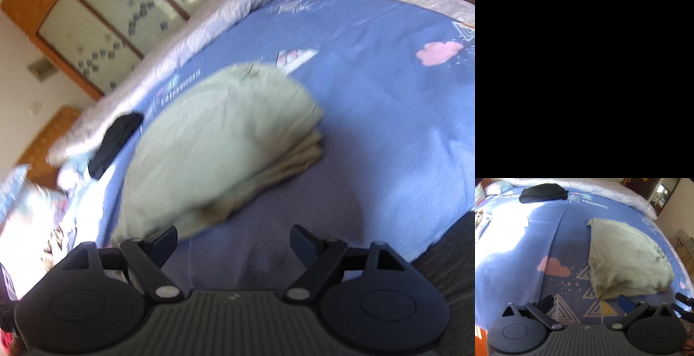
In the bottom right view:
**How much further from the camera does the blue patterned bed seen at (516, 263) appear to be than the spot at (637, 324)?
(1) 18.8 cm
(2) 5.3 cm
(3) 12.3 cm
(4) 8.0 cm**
(3)

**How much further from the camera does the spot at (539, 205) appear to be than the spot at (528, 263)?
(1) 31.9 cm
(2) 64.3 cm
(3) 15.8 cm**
(3)

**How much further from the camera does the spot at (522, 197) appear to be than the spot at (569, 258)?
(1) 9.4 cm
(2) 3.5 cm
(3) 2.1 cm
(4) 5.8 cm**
(1)

